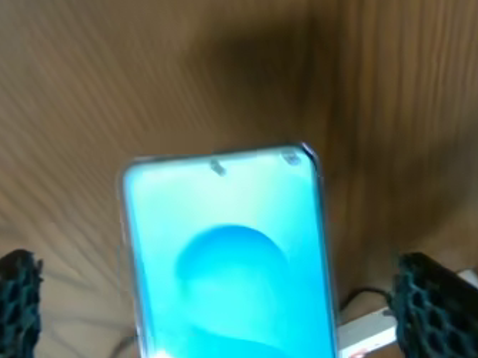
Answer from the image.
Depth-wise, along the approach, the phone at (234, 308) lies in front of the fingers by 4 centimeters.
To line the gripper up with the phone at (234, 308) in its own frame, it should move 1 centimeter right and 6 centimeters down.
